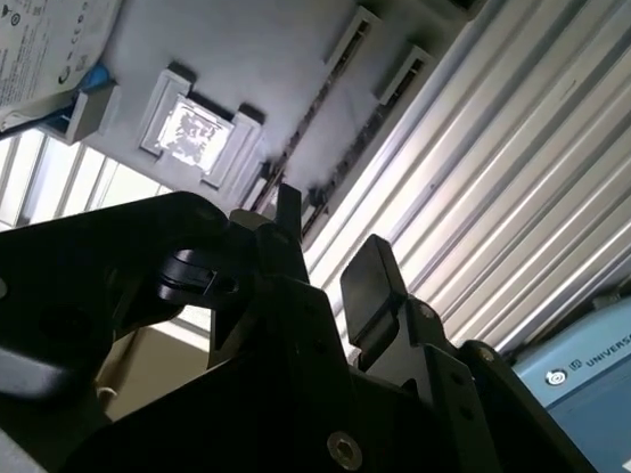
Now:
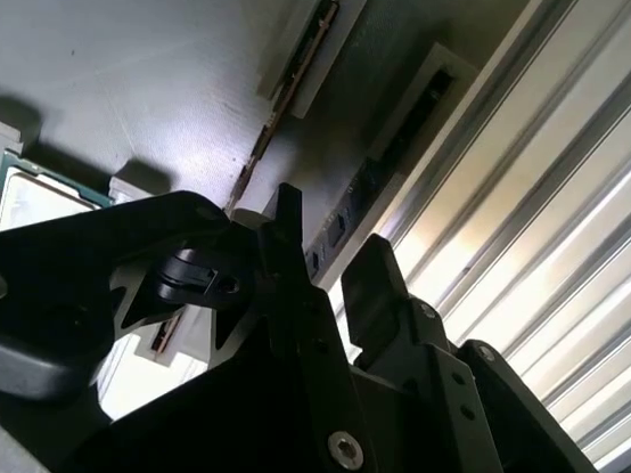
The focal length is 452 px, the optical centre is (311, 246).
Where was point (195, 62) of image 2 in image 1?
[288, 50]
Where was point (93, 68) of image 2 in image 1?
[233, 51]
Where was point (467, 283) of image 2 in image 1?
[432, 191]
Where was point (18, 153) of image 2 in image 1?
[186, 95]
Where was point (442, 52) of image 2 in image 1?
[418, 50]
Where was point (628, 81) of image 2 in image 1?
[519, 71]
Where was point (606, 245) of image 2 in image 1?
[513, 169]
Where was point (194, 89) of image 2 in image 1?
[286, 65]
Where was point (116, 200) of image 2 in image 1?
[237, 125]
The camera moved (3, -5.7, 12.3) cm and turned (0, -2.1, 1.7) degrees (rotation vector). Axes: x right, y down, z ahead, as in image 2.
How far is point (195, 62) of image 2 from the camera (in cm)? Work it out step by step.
Match in image 1: (288, 50)
Lens distortion: small
Corrected for the turn = (288, 50) rotated by (0, 2.1, -1.7) degrees = (299, 51)
Shift in x = 299 − 195 = 104 px
Pixels from centre = 299 − 311 = -12 px
Depth = (focal length × move right − pixels from centre × move ahead) ÷ shift = (452 × 3 − (-12) × 12.3) ÷ 104 = (1356 − (-147.6)) ÷ 104 = 1503.6 ÷ 104 = 14.5 cm
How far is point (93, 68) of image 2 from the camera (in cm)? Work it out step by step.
Match in image 1: (233, 51)
Lens distortion: small
Corrected for the turn = (233, 51) rotated by (0, 2.1, -1.7) degrees = (244, 54)
Shift in x = 244 − 93 = 151 px
Pixels from centre = 244 − 311 = -67 px
Depth = (focal length × move right − pixels from centre × move ahead) ÷ shift = (452 × 3 − (-67) × 12.3) ÷ 151 = (1356 − (-824.1)) ÷ 151 = 2180.1 ÷ 151 = 14.4 cm
